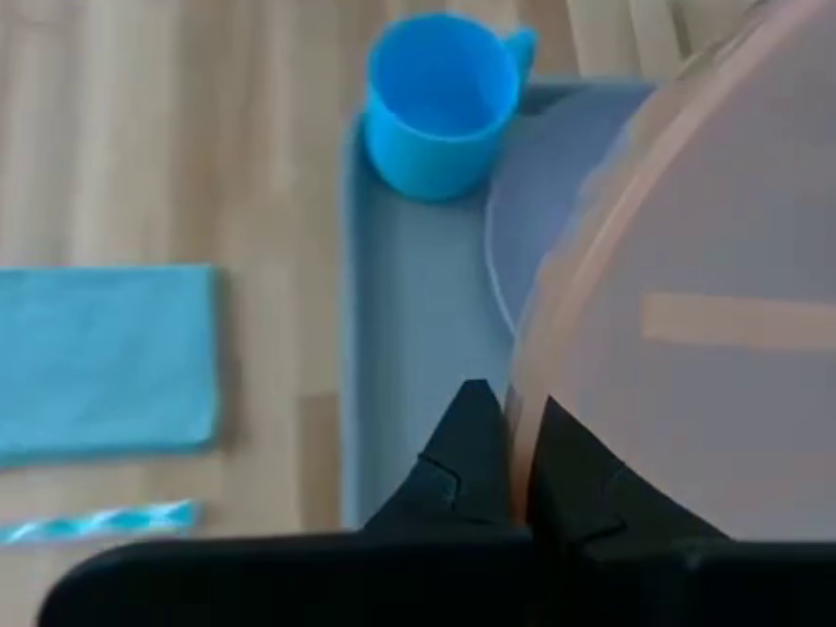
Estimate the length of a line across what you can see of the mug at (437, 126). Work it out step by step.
Real size ~ 11.5 cm
Edge pixels: (424, 200), (458, 15)
Size in pixels = sqrt((458 - 424)**2 + (200 - 15)**2) = 188 px
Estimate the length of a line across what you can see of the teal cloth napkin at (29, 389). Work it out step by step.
Real size ~ 11.6 cm
Edge pixels: (26, 271), (31, 463)
Size in pixels = sqrt((31 - 26)**2 + (463 - 271)**2) = 192 px
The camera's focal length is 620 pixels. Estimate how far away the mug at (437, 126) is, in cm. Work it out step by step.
Distance = focal length * real size / size in pixels = 620 * 11.5 / 188 = 37.9 cm
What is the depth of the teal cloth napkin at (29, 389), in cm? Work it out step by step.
Distance = focal length * real size / size in pixels = 620 * 11.6 / 192 = 37.5 cm
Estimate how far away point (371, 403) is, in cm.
38.3
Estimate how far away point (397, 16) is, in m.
0.48
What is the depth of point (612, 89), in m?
0.47
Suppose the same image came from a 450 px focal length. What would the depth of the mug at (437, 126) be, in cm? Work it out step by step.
Distance = focal length * real size / size in pixels = 450 * 11.5 / 188 = 27.5 cm
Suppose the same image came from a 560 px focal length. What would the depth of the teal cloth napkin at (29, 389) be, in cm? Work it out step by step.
Distance = focal length * real size / size in pixels = 560 * 11.6 / 192 = 33.8 cm
